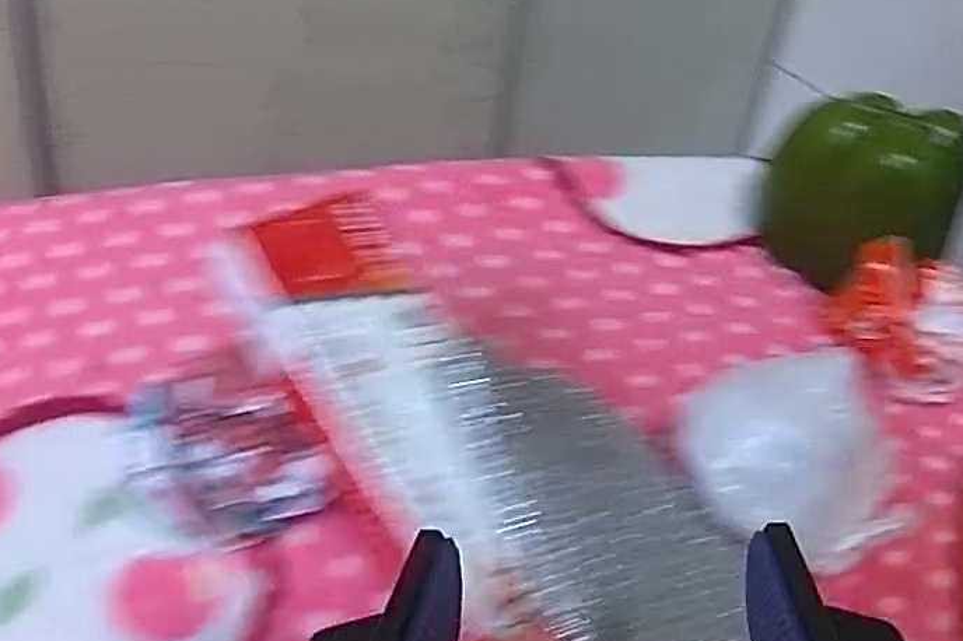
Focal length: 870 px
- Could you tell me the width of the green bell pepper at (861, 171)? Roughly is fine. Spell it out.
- eight centimetres
